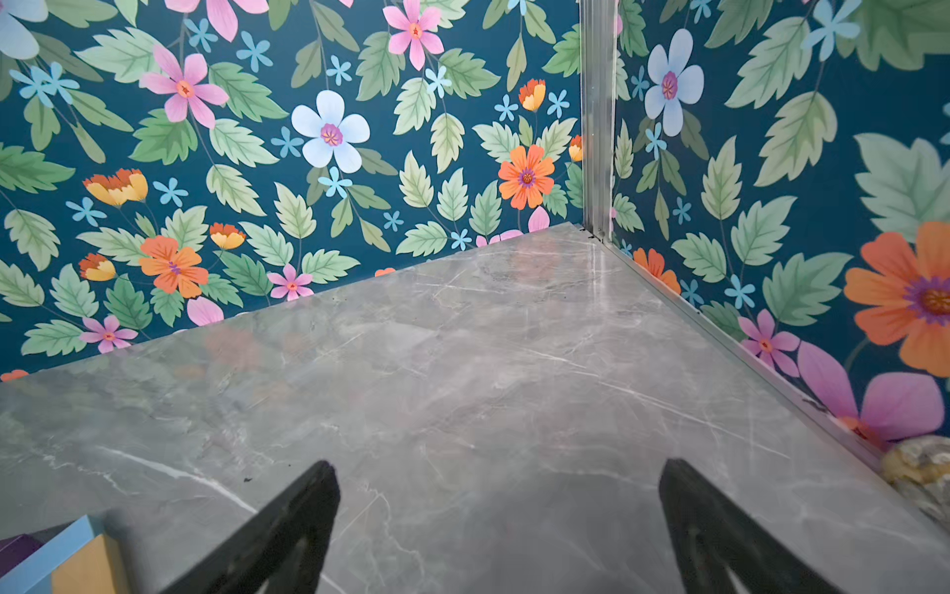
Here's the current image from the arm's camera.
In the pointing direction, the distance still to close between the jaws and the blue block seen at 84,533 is 68 mm.
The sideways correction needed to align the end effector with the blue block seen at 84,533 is 267 mm left.
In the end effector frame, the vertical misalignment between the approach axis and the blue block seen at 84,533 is 147 mm down.
